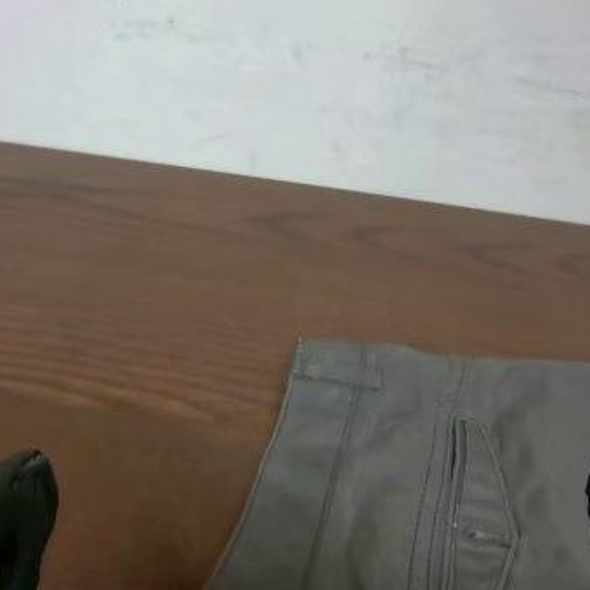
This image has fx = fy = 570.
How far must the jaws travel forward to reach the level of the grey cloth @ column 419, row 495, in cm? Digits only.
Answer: 15
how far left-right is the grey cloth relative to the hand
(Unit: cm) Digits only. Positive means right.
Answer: 5
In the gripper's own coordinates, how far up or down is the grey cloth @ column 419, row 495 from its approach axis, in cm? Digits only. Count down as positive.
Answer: 16
